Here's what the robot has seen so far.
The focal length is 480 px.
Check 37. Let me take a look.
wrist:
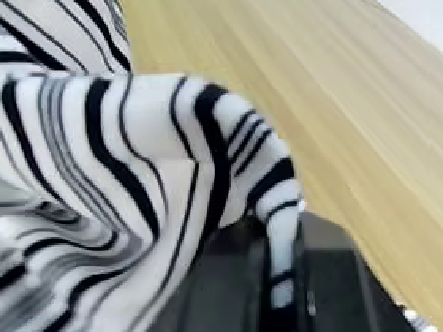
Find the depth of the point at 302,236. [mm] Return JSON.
{"value_mm": 79}
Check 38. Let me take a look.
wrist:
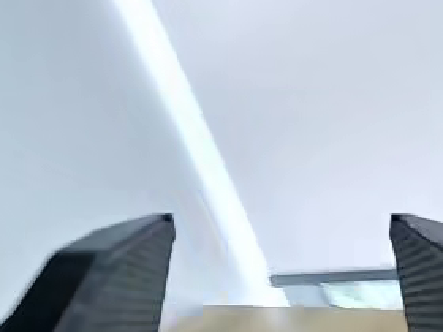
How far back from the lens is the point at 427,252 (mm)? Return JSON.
{"value_mm": 78}
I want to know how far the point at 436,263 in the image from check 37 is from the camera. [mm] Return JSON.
{"value_mm": 288}
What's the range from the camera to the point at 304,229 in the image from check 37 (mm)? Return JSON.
{"value_mm": 80}
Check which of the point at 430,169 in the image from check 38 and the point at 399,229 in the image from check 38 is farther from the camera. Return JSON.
{"value": "point at 430,169 in the image from check 38"}
